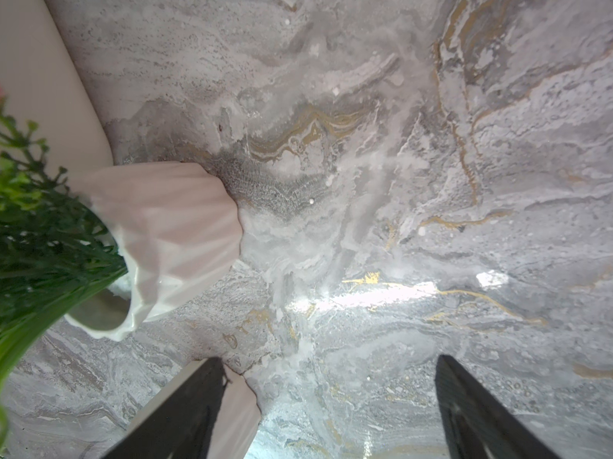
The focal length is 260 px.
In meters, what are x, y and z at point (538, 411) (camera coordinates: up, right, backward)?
(-0.107, 0.146, -0.152)

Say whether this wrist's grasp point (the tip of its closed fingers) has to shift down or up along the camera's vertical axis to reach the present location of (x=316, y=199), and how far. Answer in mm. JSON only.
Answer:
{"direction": "up", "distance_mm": 68}

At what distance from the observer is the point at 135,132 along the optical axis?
211 mm

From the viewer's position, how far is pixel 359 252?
0.168m

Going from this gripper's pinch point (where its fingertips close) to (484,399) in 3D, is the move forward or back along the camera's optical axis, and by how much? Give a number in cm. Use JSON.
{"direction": "back", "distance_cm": 2.4}

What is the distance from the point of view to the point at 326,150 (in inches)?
6.22

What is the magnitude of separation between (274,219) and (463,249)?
122 millimetres

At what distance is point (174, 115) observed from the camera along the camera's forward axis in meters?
0.193

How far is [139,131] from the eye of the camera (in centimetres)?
20.9

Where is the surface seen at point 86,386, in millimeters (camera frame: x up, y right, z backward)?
(-190, -284, -362)

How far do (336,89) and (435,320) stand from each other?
0.147 m

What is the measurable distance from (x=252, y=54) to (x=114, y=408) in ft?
1.387

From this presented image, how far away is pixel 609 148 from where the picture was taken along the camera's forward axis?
10.7 centimetres

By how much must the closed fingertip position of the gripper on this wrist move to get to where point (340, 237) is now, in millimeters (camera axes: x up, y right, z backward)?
(44, 15, -75)

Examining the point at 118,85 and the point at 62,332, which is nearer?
the point at 118,85

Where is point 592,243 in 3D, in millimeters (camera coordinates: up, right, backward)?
(-6, 145, -119)

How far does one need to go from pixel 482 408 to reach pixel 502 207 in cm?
10.1

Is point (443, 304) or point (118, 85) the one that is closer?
point (443, 304)

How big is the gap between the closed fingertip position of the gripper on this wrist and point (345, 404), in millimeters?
143

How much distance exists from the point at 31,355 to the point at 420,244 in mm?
535

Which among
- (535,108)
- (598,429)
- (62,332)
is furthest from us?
(62,332)

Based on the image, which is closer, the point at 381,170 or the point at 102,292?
the point at 381,170

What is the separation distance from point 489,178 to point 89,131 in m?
0.271

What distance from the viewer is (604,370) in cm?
13.3

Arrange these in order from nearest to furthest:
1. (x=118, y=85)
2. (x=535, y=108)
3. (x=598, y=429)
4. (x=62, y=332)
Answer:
(x=535, y=108)
(x=598, y=429)
(x=118, y=85)
(x=62, y=332)

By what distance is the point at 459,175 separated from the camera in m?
0.134

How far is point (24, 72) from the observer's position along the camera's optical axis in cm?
17.6
